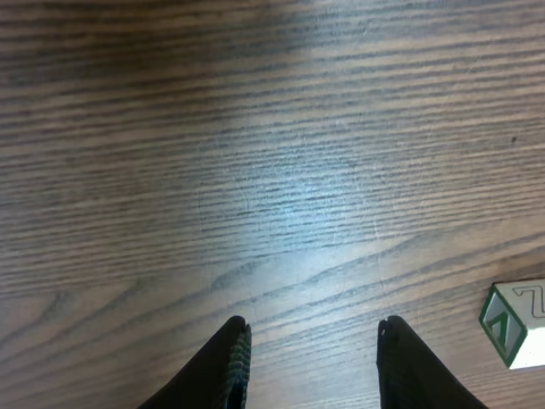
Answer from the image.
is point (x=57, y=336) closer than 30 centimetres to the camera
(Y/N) Y.
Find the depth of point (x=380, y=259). 16.2 centimetres.
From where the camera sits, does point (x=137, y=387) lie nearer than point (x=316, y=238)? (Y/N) N.
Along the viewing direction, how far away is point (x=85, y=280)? 16.0 centimetres.
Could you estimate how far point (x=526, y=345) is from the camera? 15.5 centimetres.
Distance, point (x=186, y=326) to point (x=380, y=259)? 9.6 centimetres.
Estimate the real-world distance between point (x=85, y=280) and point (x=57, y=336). 4.0 centimetres.
